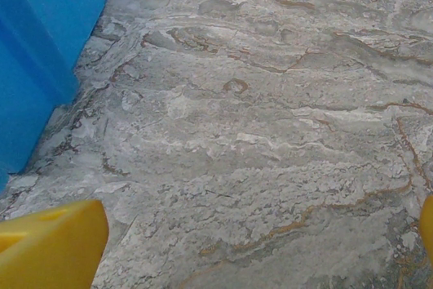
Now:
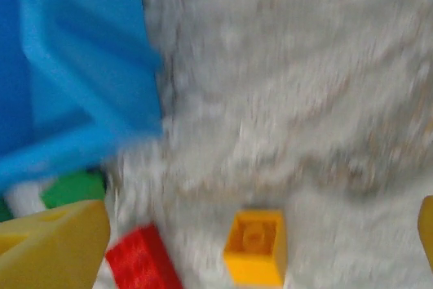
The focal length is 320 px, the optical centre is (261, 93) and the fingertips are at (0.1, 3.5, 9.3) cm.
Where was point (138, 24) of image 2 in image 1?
[73, 49]
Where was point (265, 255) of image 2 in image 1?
out of view
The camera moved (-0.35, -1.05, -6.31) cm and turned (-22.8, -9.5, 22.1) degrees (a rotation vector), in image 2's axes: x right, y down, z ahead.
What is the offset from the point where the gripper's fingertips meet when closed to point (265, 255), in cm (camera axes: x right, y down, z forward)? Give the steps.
Same point in image 1: out of view, so can't triangulate
Depth ≈ 18.3 cm
Right of the camera = (x - centre x) · depth / focal length = (265 - 261) · 18.3 / 320 = 0.2 cm
Down from the camera = (y - centre y) · depth / focal length = (255 - 93) · 18.3 / 320 = 9.3 cm
From the fingertips = (right, down, depth) - fingertips = (0.2, 9.3, 18.3) - (0.1, 3.5, 9.3) = (0.1, 5.8, 9.0) cm
If I closed now, would that point be between the fingertips? no
